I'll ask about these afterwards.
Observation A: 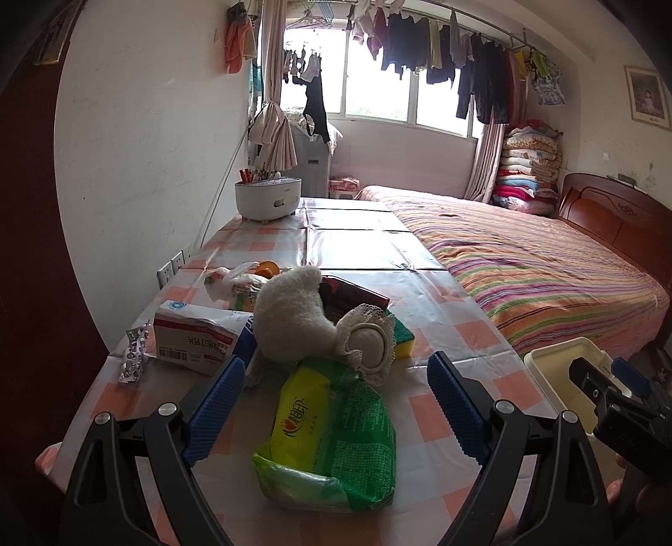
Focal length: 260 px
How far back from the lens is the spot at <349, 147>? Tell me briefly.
The spot at <349, 147> sits about 97.0 inches away.
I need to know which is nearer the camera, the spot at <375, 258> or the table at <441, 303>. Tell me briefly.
Going with the table at <441, 303>.
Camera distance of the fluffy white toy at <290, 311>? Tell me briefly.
I'd estimate 8.8 inches.
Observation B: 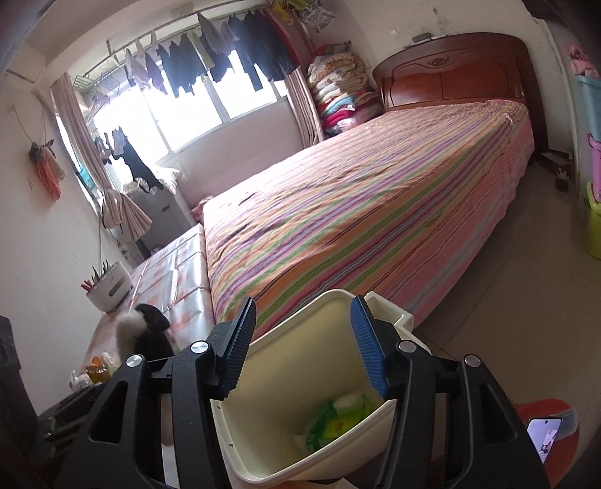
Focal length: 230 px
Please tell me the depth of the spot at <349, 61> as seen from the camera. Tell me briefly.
It's roughly 76.3 inches from the lens.
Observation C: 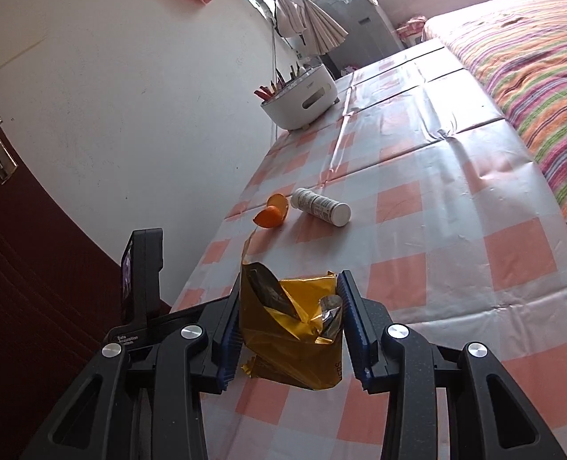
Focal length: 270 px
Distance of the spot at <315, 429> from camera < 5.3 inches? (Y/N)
N
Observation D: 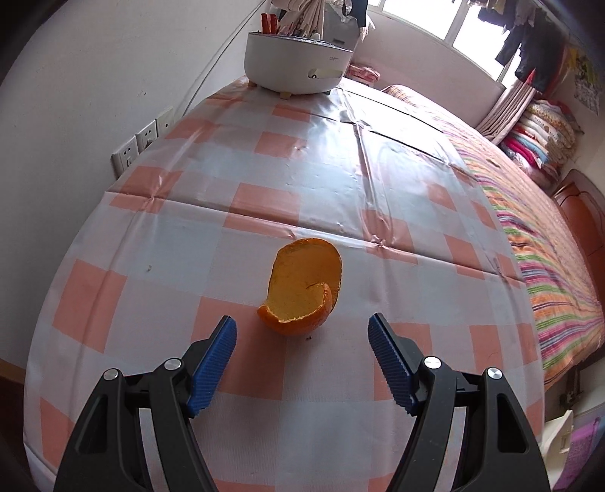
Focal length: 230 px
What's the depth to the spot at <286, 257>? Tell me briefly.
Roughly 5.2 inches from the viewpoint.
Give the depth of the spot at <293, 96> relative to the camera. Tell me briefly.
The camera is 14.1 inches from the spot at <293, 96>.
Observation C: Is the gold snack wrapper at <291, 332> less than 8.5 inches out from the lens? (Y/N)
Y
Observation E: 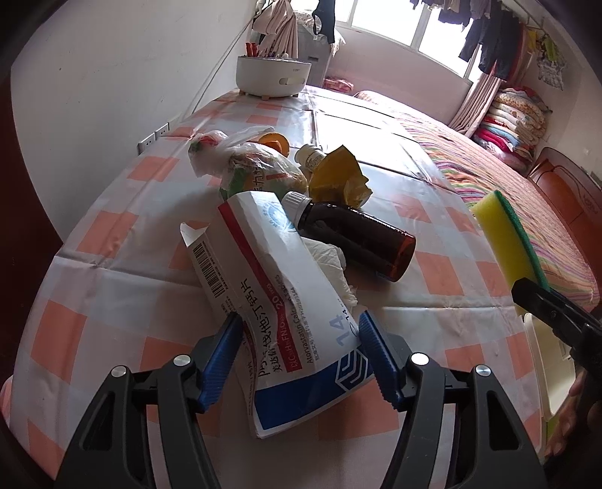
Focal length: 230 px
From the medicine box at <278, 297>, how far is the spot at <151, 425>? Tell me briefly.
Close to 4.4 inches.
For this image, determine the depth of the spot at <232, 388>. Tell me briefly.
Around 4.6 inches.
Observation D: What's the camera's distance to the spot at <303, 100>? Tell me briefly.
Looks like 13.8 inches.
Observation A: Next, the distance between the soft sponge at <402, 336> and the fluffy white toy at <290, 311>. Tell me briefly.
Estimated: 5.4 inches.
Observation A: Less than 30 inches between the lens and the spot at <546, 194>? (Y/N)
N
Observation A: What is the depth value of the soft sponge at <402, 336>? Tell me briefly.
Approximately 11.2 inches.
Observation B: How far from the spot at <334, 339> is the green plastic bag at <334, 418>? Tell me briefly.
Best guess: 5.4 inches.
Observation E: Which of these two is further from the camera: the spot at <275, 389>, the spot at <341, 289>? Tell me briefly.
It would be the spot at <341, 289>.
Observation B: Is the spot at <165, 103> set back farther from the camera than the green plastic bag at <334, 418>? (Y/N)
Y
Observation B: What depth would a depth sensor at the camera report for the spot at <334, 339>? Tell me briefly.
11.5 inches, roughly.
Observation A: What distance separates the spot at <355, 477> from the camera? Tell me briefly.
5.9 inches or so.
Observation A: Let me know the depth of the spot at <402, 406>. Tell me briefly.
Depth: 9.1 inches.
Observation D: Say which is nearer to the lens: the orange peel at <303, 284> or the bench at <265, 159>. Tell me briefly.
the orange peel
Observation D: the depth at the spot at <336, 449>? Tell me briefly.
3.9 inches, roughly.
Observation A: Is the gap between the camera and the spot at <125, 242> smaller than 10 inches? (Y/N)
N
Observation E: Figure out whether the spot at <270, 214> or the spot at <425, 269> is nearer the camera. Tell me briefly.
Closer: the spot at <270, 214>
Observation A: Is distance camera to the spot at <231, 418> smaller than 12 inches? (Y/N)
Y
